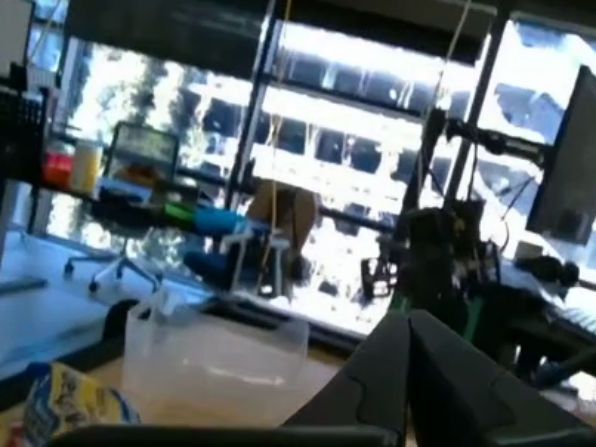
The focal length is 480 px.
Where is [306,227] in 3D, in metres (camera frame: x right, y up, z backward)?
(0.068, -0.026, -3.114)

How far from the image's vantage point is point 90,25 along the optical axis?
12.556ft

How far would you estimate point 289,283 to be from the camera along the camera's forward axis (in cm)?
306.6

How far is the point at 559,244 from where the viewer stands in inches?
48.81

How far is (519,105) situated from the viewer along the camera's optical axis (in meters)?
3.248

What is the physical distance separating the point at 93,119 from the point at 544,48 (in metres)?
3.334

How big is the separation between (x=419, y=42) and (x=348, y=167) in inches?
40.04

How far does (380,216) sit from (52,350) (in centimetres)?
214.5

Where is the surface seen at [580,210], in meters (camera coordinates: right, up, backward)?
(0.789, 0.037, -1.249)

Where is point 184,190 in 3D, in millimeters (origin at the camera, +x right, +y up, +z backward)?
(-535, 157, -2393)

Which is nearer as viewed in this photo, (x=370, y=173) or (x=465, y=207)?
(x=465, y=207)

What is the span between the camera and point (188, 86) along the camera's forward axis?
3702mm

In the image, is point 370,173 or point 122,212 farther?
point 370,173

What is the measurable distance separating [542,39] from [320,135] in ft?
5.573

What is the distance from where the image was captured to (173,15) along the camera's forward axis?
370.7cm

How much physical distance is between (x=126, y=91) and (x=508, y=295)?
3.423 m

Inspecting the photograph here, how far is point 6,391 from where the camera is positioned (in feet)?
1.492

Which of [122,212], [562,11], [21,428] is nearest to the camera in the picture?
[21,428]

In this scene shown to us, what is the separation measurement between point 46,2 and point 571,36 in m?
3.699

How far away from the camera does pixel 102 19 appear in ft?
12.492

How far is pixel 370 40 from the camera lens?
342.5cm

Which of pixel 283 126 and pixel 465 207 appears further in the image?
pixel 283 126

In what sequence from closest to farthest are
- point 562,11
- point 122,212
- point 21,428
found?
point 21,428
point 122,212
point 562,11
